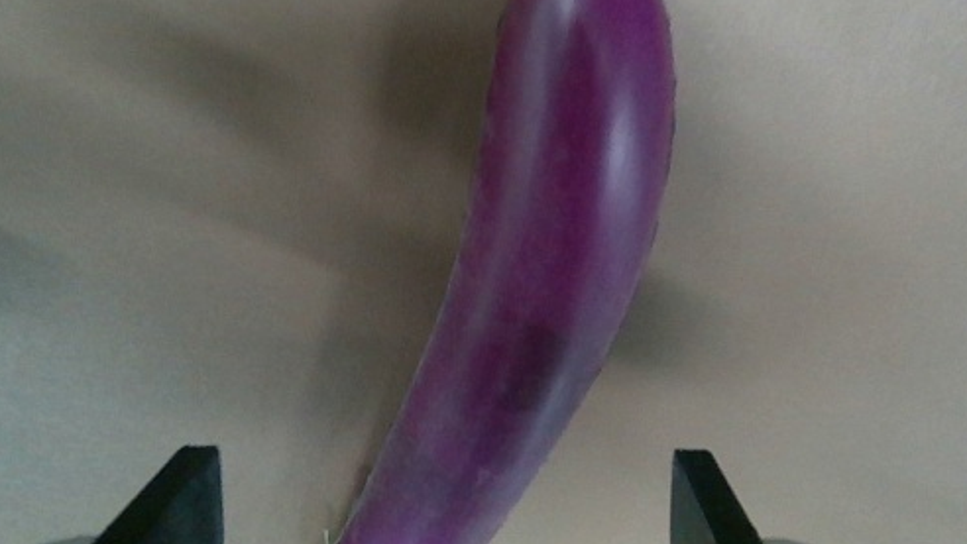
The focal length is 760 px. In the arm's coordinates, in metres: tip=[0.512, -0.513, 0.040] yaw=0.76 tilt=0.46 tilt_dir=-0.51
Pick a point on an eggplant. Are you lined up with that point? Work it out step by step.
Eggplant: at (541, 309)
Spot straight below the gripper: (446, 439)
Error right in the image ≈ 0.021 m
Error up in the image ≈ 0.035 m
Image right, in the arm's axes = (cos(yaw), sin(yaw)) = (cos(0.76), sin(0.76)) = (0.725, 0.689)
Image up, in the arm's axes = (-sin(yaw), cos(yaw)) = (-0.689, 0.725)
Move = error right × image right + error up × image up = 0.021 × (0.725, 0.689) + 0.035 × (-0.689, 0.725) = (-0.009, 0.040) m
Goal = tip + move = (0.512, -0.513) + (-0.009, 0.040) = (0.503, -0.473) m
Length of the move = √((-0.009)² + 0.040²) = 0.041 m
Lined up (within 0.02 m)? 0.041 ≥ 0.02, so no
